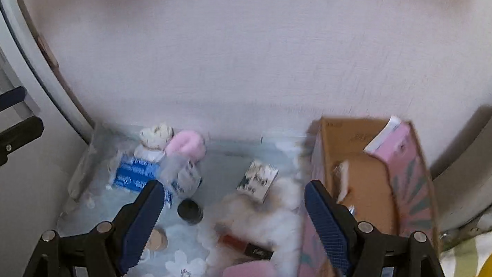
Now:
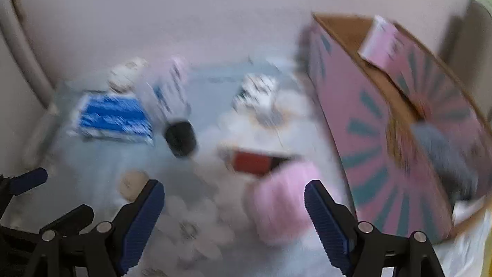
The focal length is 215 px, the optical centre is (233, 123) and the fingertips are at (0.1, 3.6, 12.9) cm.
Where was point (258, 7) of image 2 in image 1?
[272, 103]
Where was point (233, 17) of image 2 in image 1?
[247, 109]
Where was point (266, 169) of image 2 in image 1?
[243, 250]
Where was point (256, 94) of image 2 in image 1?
[254, 185]
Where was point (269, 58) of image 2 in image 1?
[278, 143]
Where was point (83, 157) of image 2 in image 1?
[115, 201]
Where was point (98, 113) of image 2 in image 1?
[129, 175]
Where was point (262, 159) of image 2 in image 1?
[243, 242]
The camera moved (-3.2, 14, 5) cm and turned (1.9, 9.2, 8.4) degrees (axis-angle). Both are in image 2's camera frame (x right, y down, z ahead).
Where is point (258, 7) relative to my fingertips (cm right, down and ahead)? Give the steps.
Match in image 1: (272, 103)
Lens distortion: too large to triangulate
Depth by eye ≈ 26.9 cm
Right of the camera ≈ 3.6 cm
Down from the camera ≈ -16.3 cm
From the fingertips = (right, down, depth) - fingertips = (3.6, -16.3, 26.9) - (0.1, 3.6, 12.9) = (3.5, -19.9, 14.0) cm
Between the fingers? no
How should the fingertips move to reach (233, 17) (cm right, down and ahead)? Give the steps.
Match in image 1: (247, 109)
Lens distortion: too large to triangulate
Depth by eye ≈ 27.9 cm
Right of the camera ≈ 0.0 cm
Down from the camera ≈ -15.1 cm
From the fingertips = (right, down, depth) - fingertips = (0.0, -15.1, 27.9) - (0.1, 3.6, 12.9) = (-0.1, -18.7, 15.0) cm
Between the fingers? no
